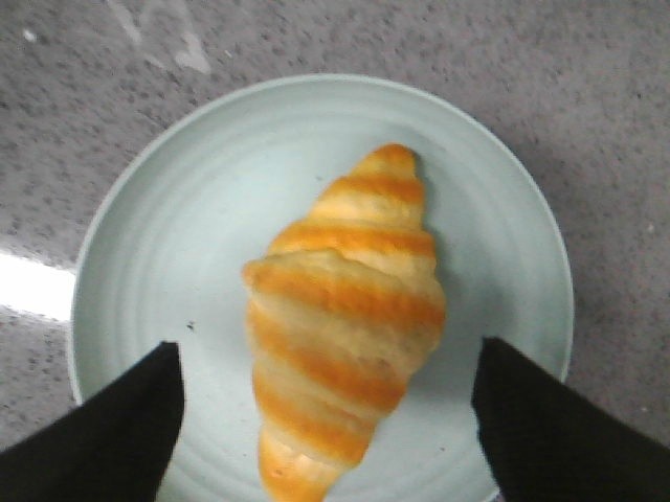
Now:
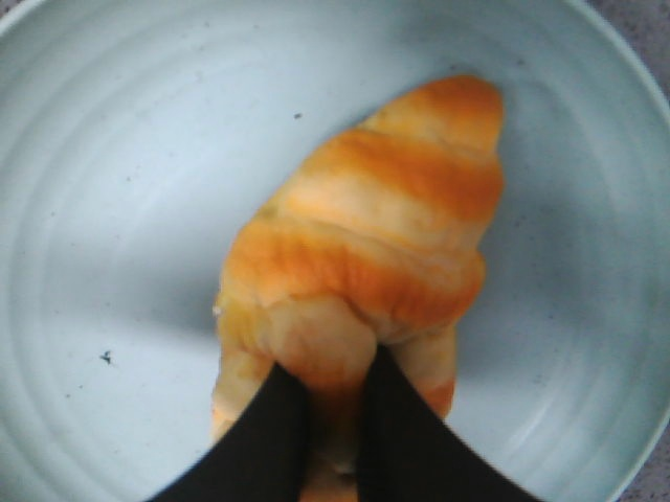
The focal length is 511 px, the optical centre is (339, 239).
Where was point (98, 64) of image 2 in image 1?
[217, 147]
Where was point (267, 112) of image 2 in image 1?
[302, 177]
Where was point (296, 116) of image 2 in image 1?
[318, 179]
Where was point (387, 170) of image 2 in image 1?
[364, 189]
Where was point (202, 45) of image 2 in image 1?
[270, 140]
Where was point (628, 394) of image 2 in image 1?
hidden
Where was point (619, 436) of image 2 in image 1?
hidden
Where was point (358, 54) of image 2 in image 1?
[353, 148]
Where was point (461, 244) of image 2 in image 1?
[404, 229]
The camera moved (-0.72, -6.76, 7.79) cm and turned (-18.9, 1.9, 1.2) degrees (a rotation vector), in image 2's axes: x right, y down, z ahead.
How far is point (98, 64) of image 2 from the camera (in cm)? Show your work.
Match in image 1: (217, 147)
Lens distortion: small
Without the rotation = (217, 147) rotated by (18.9, -1.9, -1.2) degrees = (178, -44)
Shift in y = -44 - 64 = -108 px
Pixels from centre = -44 - 239 = -283 px
Depth = (focal length * move down - pixels from centre * move ahead) / shift = (511 * (-6.76) - (-283) * 7.79) / (-108) = (-3454.36 - (-2204.57)) / (-108) = -1249.79 / (-108) = 11.6 cm
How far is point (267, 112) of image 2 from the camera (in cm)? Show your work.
Match in image 1: (302, 177)
Lens distortion: small
Without the rotation = (302, 177) rotated by (18.9, -1.9, -1.2) degrees = (277, -8)
Shift in y = -8 - 112 = -120 px
Pixels from centre = -8 - 239 = -247 px
Depth = (focal length * move down - pixels from centre * move ahead) / shift = (511 * (-6.76) - (-247) * 7.79) / (-120) = (-3454.36 - (-1924.13)) / (-120) = -1530.23 / (-120) = 12.8 cm
